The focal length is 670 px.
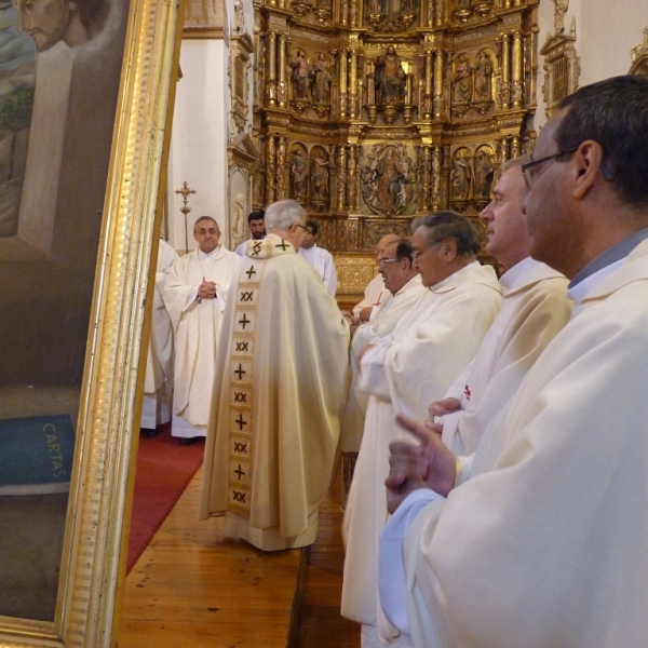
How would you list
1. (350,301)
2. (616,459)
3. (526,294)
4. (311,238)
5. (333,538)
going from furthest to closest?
1. (350,301)
2. (311,238)
3. (333,538)
4. (526,294)
5. (616,459)

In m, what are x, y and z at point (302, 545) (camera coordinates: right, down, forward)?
(-0.12, 1.24, 3.75)

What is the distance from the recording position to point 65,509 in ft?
5.26

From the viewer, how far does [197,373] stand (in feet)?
20.6

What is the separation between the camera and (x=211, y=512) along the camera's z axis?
12.6 feet

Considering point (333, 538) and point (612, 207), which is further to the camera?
point (333, 538)

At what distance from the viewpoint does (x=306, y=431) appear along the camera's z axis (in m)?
3.82

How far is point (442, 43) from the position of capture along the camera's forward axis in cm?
1473

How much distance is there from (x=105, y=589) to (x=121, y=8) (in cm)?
143

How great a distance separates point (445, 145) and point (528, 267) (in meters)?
13.3

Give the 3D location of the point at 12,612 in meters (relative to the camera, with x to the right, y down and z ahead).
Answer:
(-0.72, 0.67, 1.56)

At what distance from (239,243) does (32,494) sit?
30.9 ft

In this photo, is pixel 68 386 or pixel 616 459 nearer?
pixel 616 459

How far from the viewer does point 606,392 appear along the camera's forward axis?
98 centimetres

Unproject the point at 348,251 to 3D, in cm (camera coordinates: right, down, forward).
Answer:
(51, -152, 1398)

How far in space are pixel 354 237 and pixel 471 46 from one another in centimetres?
486

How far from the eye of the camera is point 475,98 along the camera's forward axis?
14.4m

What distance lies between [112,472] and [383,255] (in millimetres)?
3138

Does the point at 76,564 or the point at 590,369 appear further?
the point at 76,564

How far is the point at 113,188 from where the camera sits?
1684mm

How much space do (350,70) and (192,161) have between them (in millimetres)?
5958

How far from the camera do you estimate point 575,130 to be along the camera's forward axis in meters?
1.25

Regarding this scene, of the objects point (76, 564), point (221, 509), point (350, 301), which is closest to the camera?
point (76, 564)
